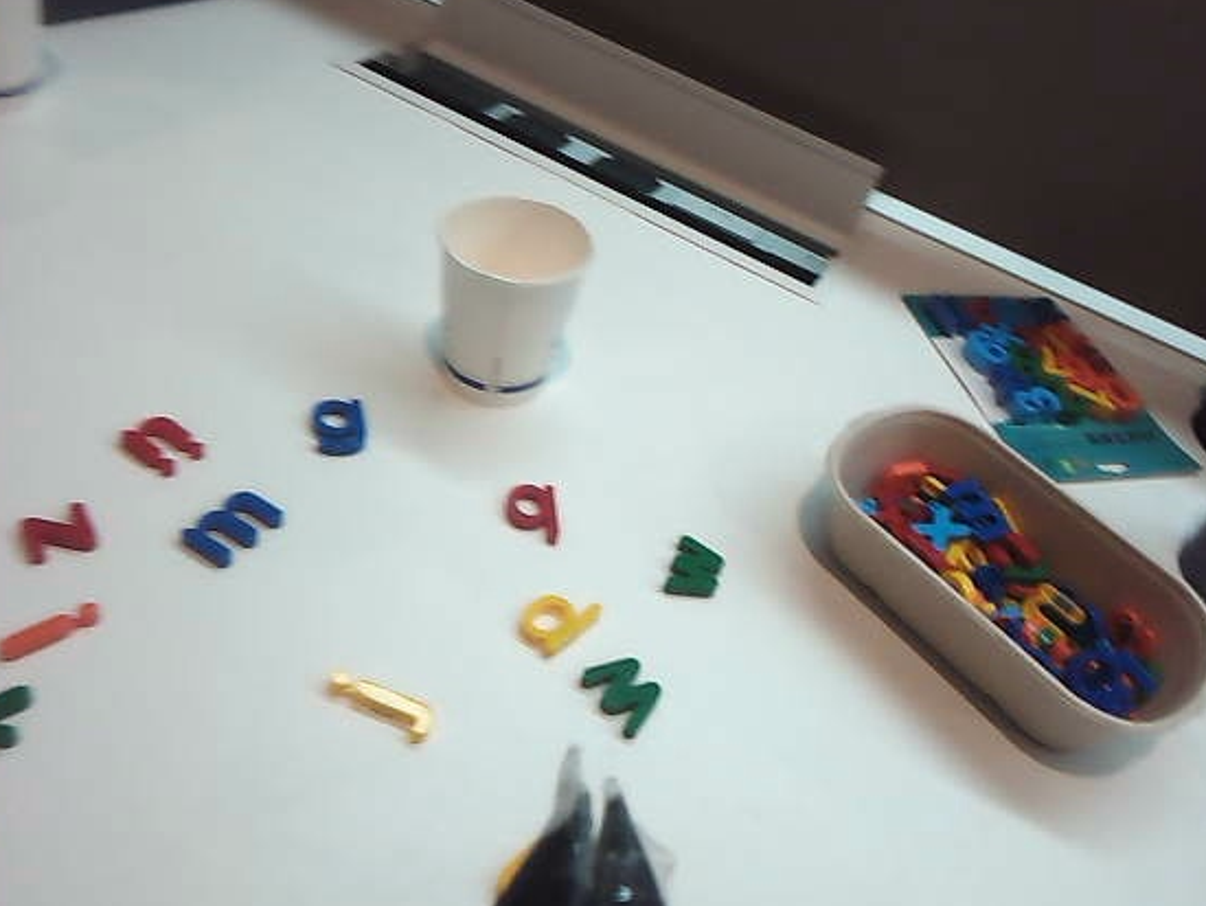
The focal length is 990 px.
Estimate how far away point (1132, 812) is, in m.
0.420
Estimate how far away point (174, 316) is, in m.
0.488
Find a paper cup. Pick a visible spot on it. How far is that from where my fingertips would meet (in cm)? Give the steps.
Where the fingertips would meet: at (592, 813), depth ~ 9.6 cm
Paper cup: at (514, 253), depth ~ 50.2 cm
Ahead = object depth - fingertip depth = 50.2 - 9.6 = 40.6 cm
Right of the fingertips ~ -7.8 cm
Down from the fingertips ~ -12.3 cm
Total distance = sqrt(ahead**2 + right**2 + down**2) = sqrt(40.6**2 + (-7.8)**2 + (-12.3)**2) = 43.1 cm
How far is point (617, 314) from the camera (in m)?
0.584
